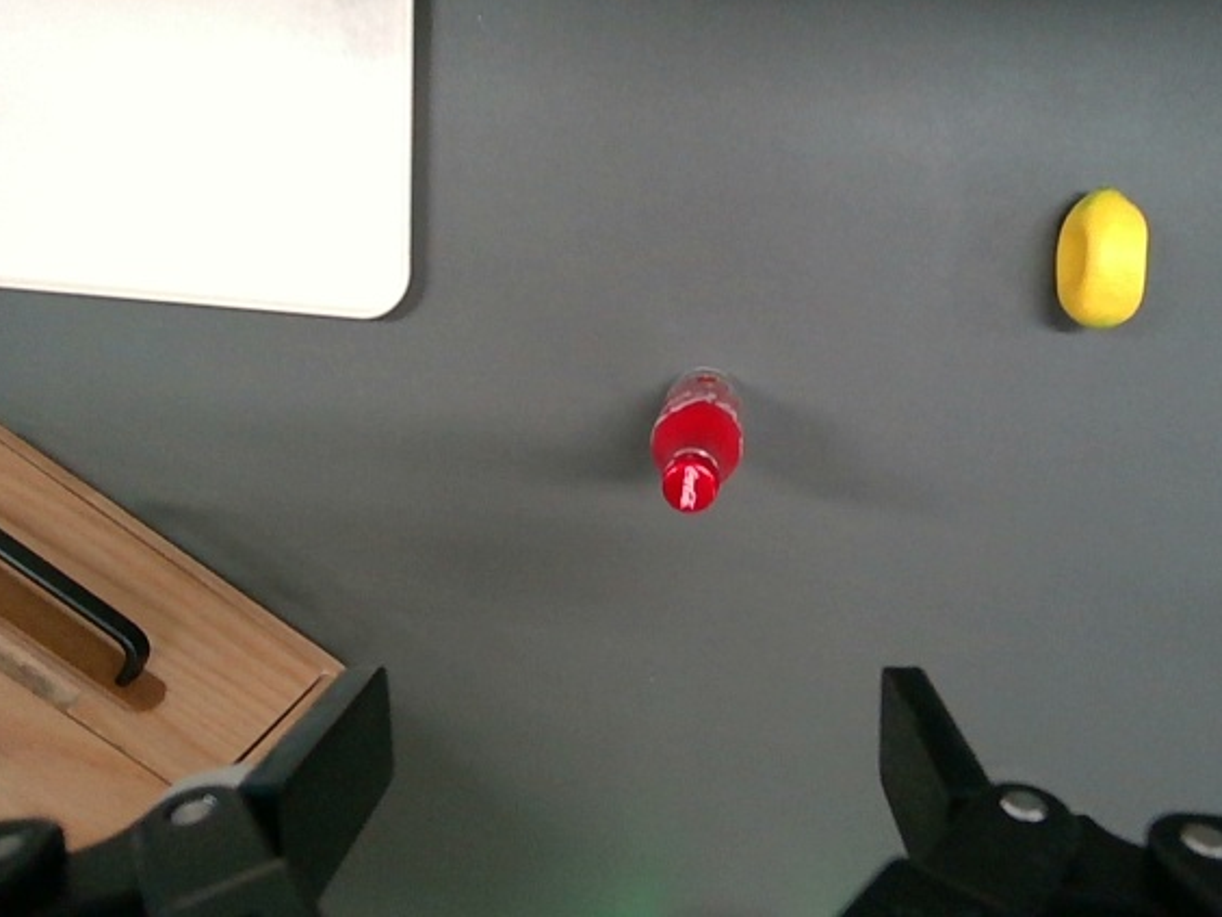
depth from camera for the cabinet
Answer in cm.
56.4
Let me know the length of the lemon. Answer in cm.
8.7
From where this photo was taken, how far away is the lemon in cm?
50.6
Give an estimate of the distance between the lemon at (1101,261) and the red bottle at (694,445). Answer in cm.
28.1
